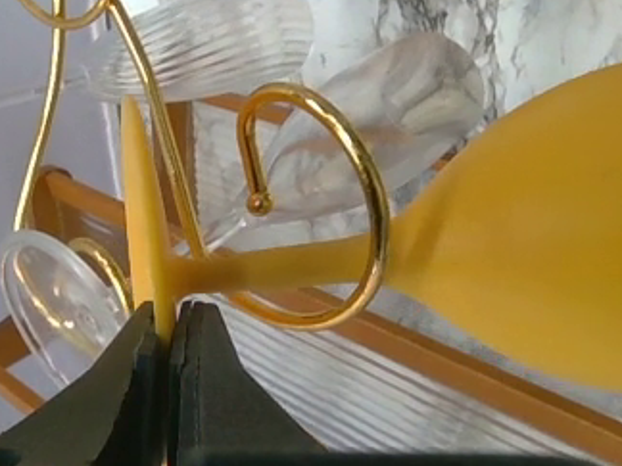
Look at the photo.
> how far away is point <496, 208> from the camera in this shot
Close to 15.7 cm.
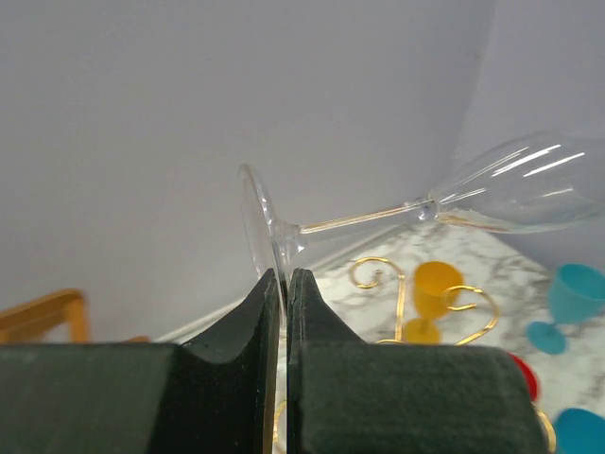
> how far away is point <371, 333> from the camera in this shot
Close to 74.2 cm.
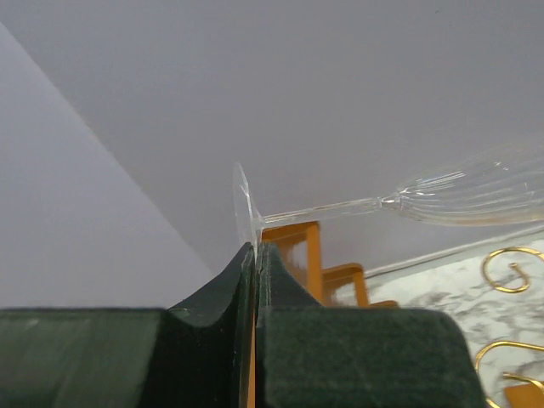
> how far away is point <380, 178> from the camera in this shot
Close to 64.5 cm.
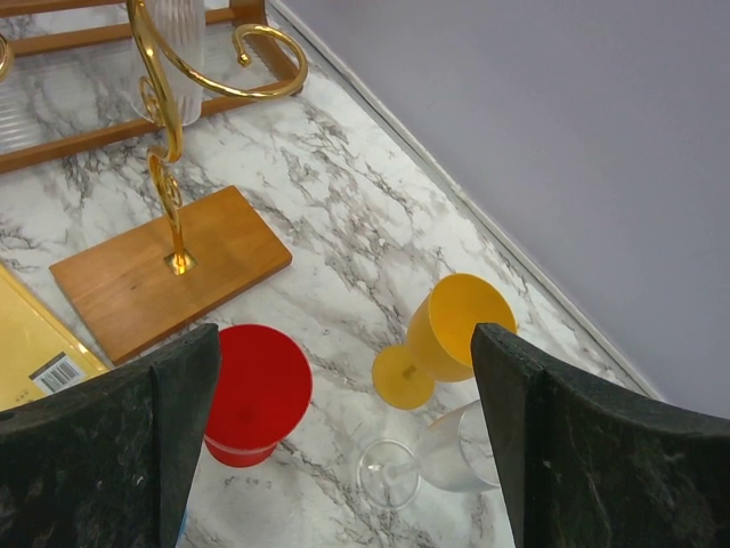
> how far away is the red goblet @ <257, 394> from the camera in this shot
Close to 32.3 cm.
